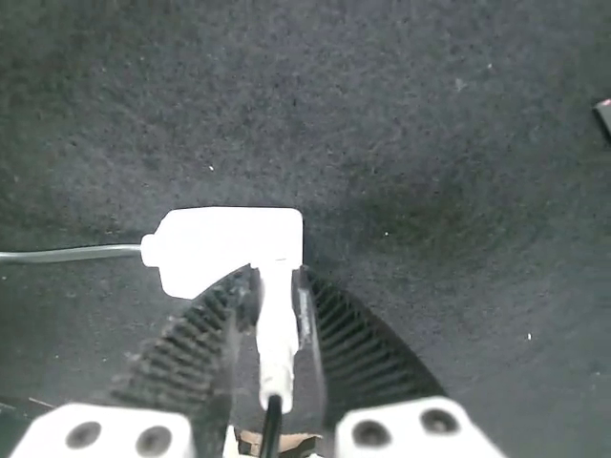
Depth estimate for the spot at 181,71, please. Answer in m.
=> Approximately 0.130 m.
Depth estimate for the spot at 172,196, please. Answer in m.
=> Approximately 0.152 m.
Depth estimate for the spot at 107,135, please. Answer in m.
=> Approximately 0.142 m.
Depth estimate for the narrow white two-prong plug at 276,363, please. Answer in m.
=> Approximately 0.115 m.
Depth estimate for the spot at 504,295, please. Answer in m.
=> Approximately 0.166 m.
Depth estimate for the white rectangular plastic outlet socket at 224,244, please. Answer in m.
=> Approximately 0.146 m.
